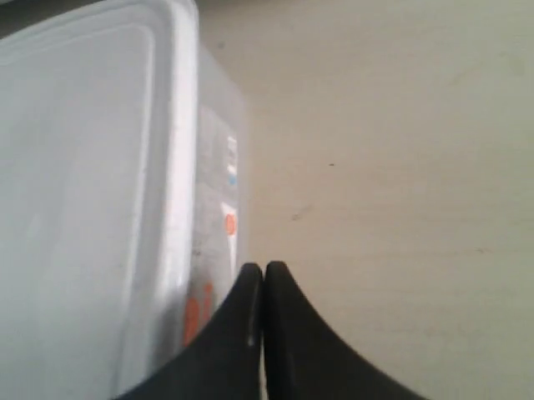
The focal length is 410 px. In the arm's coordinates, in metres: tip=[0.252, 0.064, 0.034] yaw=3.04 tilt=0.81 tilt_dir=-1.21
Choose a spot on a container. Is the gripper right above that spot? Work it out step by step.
Container: pixel (93, 207)
Going straight down, the gripper lands at: (311, 302)
Gap right in the picture ≈ -0.056 m
Gap up in the picture ≈ 0.028 m
Picture right, in the arm's axes = (cos(yaw), sin(yaw)) = (cos(3.04), sin(3.04)) = (-0.995, 0.101)
Picture up, in the arm's axes = (-sin(yaw), cos(yaw)) = (-0.101, -0.995)
Move = gap right × picture right + gap up × picture up = -0.056 × (-0.995, 0.101) + 0.028 × (-0.101, -0.995) = (0.053, -0.034) m
Goal = tip + move = (0.252, 0.064) + (0.053, -0.034) = (0.305, 0.030) m
Distance to move = √(0.053² + (-0.034)²) = 0.063 m
Lined up (within 0.02 m)? 0.063 ≥ 0.02, so no
